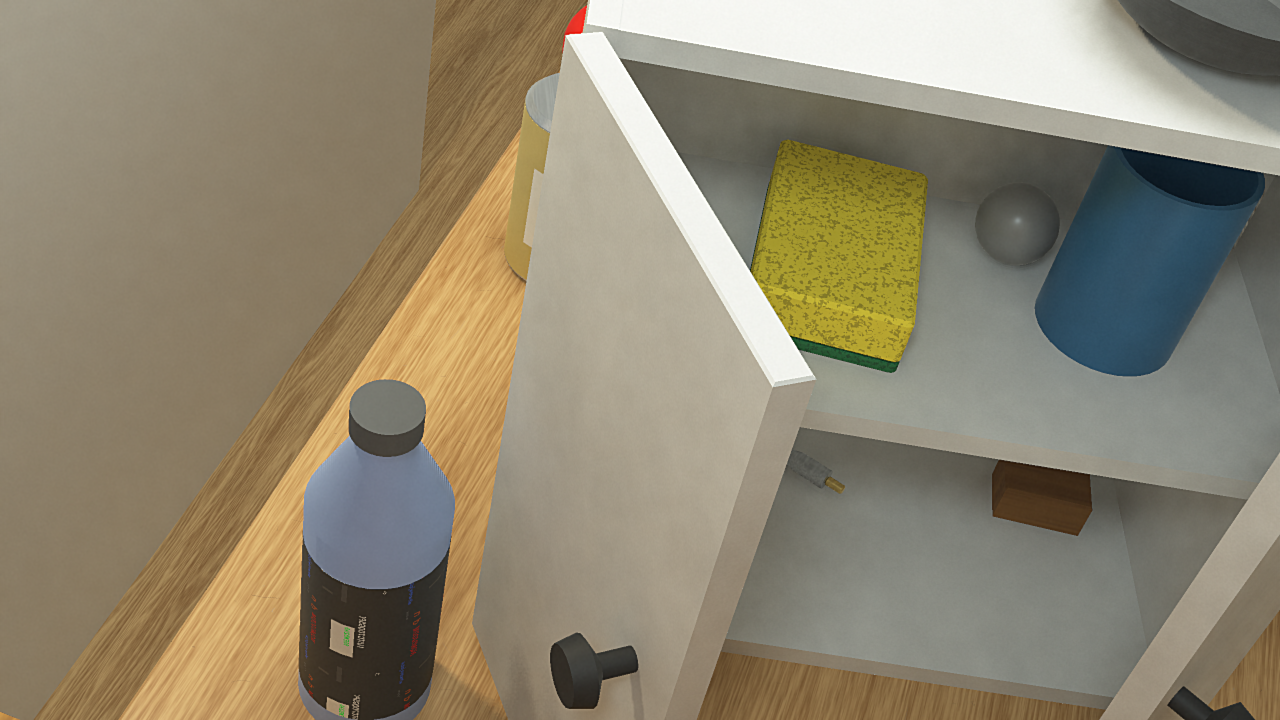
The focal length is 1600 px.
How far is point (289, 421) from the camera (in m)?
1.860
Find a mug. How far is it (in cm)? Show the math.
Location: (1142, 257)
Edge pixels: (1072, 222), (1209, 286)
Size in pixels = √((1209 - 1072)² + (286 - 222)²) = 151 px
Physical size ≈ 6.5 cm
Distance from the camera = focal length × physical size / size in pixels = 1600 × 6.5 / 151 = 68.9 cm
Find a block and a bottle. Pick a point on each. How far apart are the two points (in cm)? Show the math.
Block: at (1041, 496), depth ≈ 87.6 cm
Bottle: at (374, 563), depth ≈ 65.1 cm
Difference in the image plane ≈ 32.8 cm
Depth difference = 87.6 - 65.1 = 22.5 cm
Distance = √(difference in the image plane² + depth difference²) = √(32.8² + 22.5²) = 39.8 cm
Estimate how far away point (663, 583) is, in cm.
54.7
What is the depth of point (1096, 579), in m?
0.873
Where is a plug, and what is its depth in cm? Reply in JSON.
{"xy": [813, 471], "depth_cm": 88.0}
